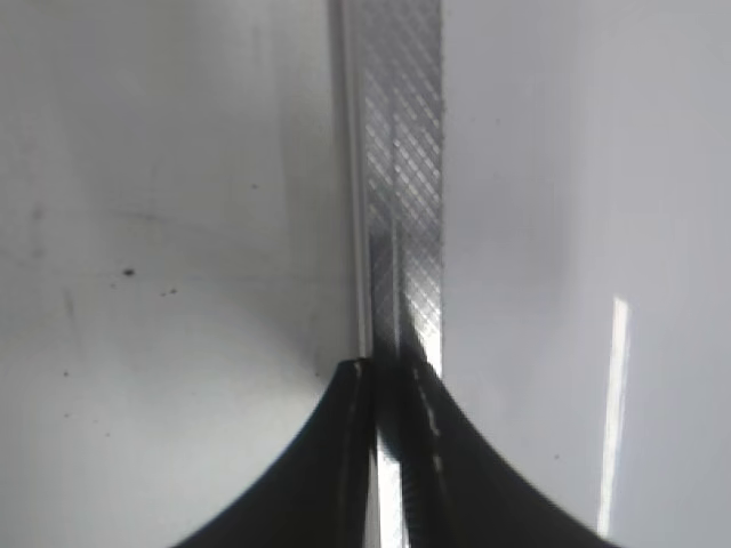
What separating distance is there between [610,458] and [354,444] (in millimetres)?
94

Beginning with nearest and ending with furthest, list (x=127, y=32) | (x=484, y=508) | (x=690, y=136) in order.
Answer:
(x=484, y=508) < (x=127, y=32) < (x=690, y=136)

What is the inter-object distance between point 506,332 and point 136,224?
0.275 feet

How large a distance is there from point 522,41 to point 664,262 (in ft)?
0.207

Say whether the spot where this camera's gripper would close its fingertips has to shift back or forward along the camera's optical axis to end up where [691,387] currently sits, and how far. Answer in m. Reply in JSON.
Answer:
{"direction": "forward", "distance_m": 0.027}

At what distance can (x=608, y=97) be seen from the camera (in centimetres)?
11.9

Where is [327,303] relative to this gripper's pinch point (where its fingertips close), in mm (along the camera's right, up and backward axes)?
(-11, 25, -1)

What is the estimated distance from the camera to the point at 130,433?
0.122m

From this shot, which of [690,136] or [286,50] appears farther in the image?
[690,136]

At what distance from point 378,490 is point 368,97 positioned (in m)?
0.085

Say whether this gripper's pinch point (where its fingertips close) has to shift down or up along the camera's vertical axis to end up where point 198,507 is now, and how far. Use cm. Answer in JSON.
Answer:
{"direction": "down", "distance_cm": 2.2}

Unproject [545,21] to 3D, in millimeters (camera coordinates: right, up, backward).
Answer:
(36, 46, -112)

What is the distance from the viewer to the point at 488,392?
0.135 meters

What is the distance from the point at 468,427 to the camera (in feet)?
0.295

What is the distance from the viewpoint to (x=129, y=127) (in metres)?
0.104

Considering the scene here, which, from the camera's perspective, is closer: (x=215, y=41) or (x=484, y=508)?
(x=484, y=508)

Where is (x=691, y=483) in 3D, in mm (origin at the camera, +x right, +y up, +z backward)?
(90, -63, -156)

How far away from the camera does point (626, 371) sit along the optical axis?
0.461ft

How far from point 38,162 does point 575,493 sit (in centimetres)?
14.6

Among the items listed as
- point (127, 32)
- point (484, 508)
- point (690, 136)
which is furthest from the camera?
point (690, 136)

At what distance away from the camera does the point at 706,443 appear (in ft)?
0.505

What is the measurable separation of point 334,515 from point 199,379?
6.3cm

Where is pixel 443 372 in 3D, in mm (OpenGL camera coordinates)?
(18, -27, -130)

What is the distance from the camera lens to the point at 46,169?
0.103 meters

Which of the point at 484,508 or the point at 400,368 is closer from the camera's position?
the point at 484,508

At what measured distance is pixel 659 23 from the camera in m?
0.117

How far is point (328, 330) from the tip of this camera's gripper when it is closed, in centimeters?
2.2
